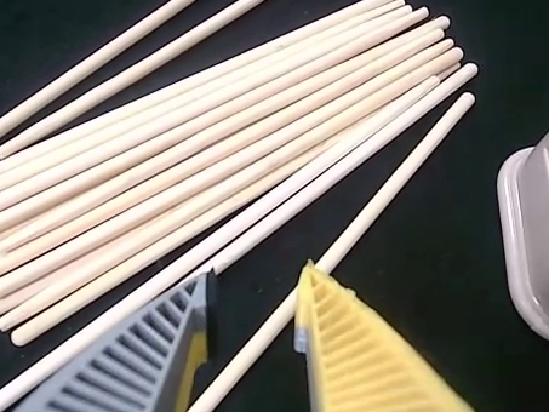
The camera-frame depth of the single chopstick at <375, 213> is eight inches.
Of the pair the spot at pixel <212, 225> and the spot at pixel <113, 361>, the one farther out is the spot at pixel <212, 225>.
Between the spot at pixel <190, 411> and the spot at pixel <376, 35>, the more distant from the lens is the spot at pixel <376, 35>.
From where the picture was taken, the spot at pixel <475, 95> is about nine inches away.
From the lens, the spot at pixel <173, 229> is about seven inches away.
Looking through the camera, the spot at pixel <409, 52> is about nine inches away.
